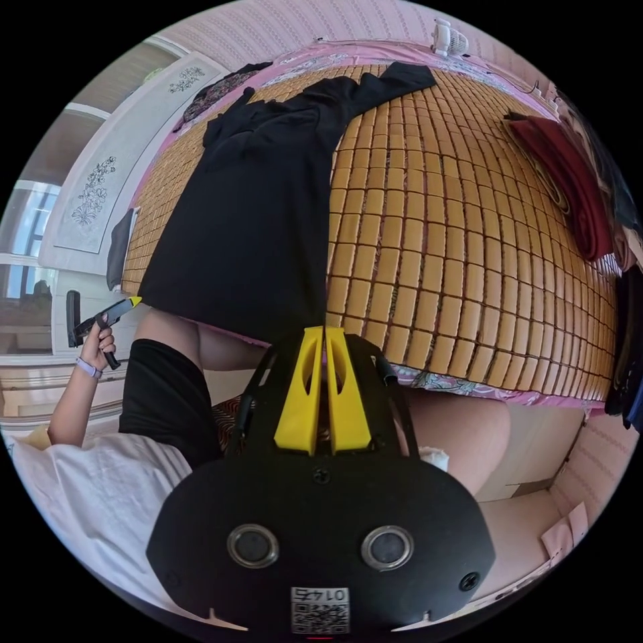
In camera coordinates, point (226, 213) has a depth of 15.2 inches.
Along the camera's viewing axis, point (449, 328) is 9.6 inches out.
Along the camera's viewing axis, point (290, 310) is 13.1 inches out.
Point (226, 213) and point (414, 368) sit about 20.8 inches from each other.
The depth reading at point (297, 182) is 12.8 inches.
